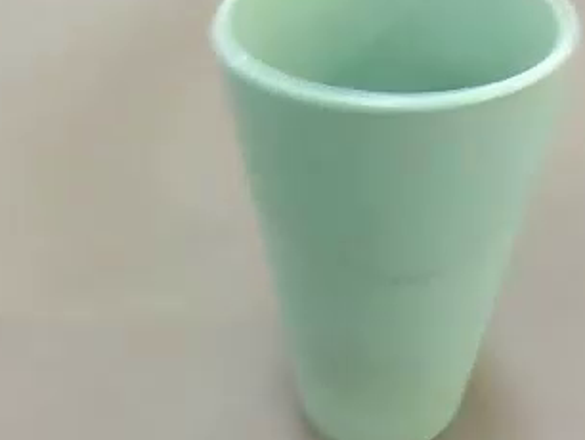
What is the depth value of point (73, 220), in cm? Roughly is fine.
Roughly 36 centimeters from the viewpoint.

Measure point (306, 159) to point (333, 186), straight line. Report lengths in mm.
The distance is about 8 millimeters.

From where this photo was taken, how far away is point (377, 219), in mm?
Roughly 156 millimeters.

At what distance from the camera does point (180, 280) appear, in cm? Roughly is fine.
Approximately 32 centimeters.

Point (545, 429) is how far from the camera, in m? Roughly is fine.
0.25 meters, roughly.

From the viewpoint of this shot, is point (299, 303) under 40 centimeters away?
yes

